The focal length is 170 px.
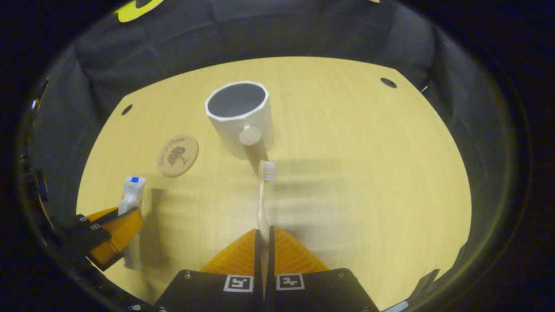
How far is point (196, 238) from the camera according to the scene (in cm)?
18.6

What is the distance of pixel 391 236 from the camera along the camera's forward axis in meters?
0.177

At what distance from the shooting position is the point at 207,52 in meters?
0.450

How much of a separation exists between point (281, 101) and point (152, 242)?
39.3 cm

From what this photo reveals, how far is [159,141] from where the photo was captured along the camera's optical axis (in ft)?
0.921

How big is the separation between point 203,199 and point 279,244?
15.8cm

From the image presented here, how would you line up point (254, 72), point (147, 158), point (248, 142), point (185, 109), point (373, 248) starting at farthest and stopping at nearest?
point (254, 72), point (185, 109), point (147, 158), point (373, 248), point (248, 142)

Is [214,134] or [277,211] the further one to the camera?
[214,134]

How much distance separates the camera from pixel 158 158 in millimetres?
255

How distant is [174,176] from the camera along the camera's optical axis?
23.7cm

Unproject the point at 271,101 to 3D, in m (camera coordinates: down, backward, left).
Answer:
(-0.131, -0.330, 0.010)

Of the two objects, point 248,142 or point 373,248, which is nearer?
point 248,142

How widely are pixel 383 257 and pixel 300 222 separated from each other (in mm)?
154

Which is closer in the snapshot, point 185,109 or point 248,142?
point 248,142

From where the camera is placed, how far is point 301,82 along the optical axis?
367mm

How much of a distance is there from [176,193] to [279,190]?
16.7 cm

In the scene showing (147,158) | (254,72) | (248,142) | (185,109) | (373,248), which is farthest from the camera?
(254,72)

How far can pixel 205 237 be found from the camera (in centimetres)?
18.8

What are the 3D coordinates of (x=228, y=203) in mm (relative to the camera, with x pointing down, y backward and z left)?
(77, -217, 69)

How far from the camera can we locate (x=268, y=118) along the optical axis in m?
0.202

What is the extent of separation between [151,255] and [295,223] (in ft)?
0.826

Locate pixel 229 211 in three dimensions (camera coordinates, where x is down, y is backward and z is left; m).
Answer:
(0.089, -0.210, 0.067)

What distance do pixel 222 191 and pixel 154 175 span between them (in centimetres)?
14.9
